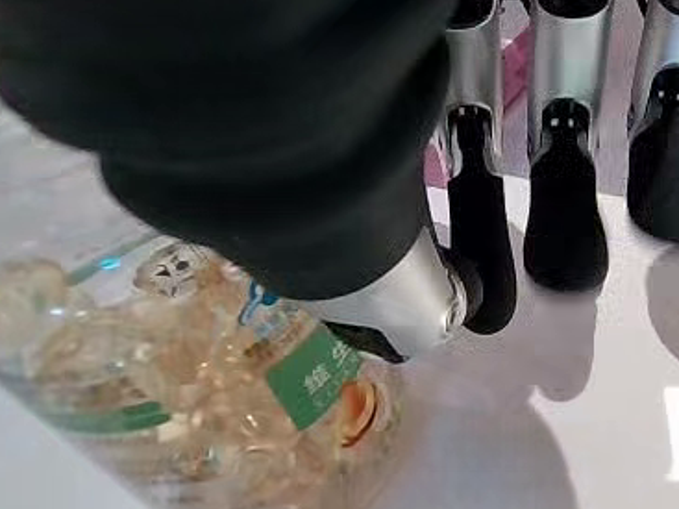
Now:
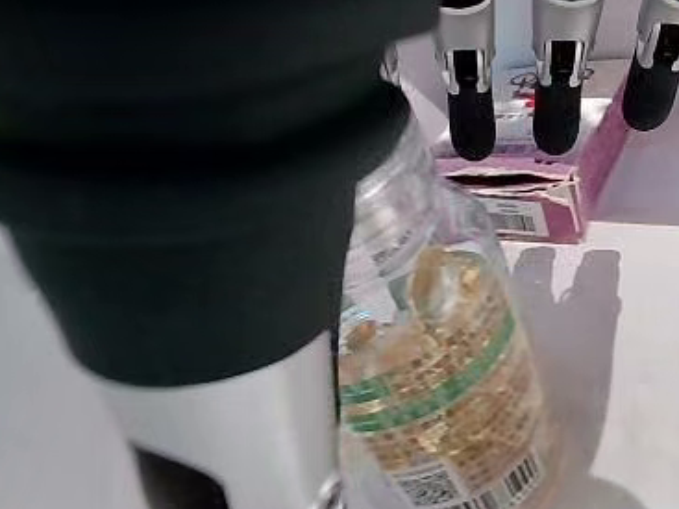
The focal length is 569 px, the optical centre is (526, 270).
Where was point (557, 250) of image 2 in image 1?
hidden
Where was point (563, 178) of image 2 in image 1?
hidden
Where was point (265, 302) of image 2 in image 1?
on the gripper
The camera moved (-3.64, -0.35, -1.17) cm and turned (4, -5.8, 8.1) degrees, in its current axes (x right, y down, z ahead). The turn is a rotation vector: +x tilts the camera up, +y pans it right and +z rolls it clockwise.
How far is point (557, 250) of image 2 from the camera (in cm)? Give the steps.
In image 1: hidden, so can't triangulate
Estimated depth ≈ 23.2 cm
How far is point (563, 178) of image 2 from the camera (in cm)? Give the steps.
In image 1: hidden, so can't triangulate
Estimated depth ≈ 20.8 cm
